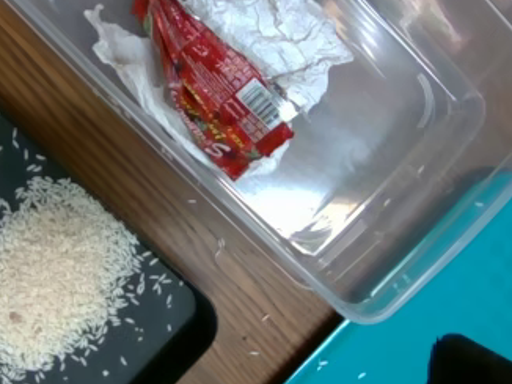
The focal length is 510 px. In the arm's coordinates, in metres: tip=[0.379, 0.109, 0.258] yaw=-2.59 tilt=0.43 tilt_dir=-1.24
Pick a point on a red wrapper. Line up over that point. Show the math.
Red wrapper: pixel (209, 95)
Where the gripper would land: (147, 207)
Offset right in the picture ≈ 0.036 m
Offset up in the picture ≈ 0.073 m
Picture right, in the arm's axes = (cos(yaw), sin(yaw)) = (cos(-2.59), sin(-2.59)) = (-0.852, -0.524)
Picture up, in the arm's axes = (-sin(yaw), cos(yaw)) = (0.524, -0.852)
Move = offset right · picture right + offset up · picture up = 0.036 · (-0.852, -0.524) + 0.073 · (0.524, -0.852) = (0.008, -0.081) m
Goal = tip + move = (0.379, 0.109) + (0.008, -0.081) = (0.387, 0.028) m
Length of the move = √(0.008² + (-0.081)²) = 0.081 m
Lined up before moving (within 0.02 m)? 0.081 ≥ 0.02, so no
